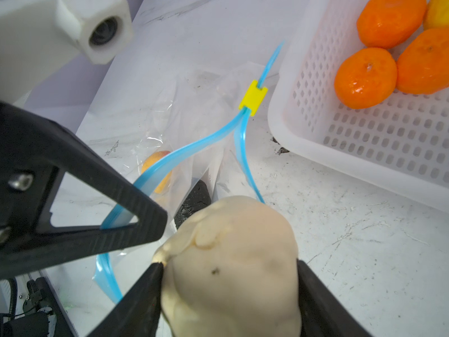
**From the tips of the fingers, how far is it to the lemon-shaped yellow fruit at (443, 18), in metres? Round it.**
~0.30 metres.

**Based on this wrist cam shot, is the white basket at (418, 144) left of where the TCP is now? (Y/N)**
N.

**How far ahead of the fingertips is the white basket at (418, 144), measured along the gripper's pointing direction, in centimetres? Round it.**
~13 centimetres.

